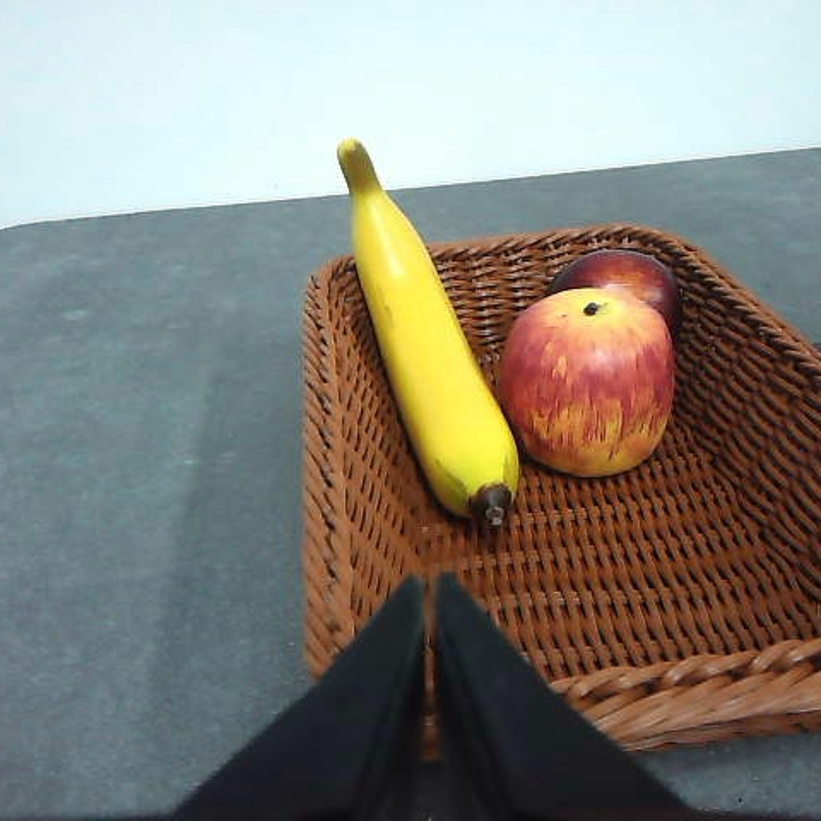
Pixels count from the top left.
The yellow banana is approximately 0.036 meters in width.
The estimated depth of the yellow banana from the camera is 0.281 meters.
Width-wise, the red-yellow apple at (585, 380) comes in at 0.067 meters.
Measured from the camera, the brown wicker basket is 0.271 meters away.
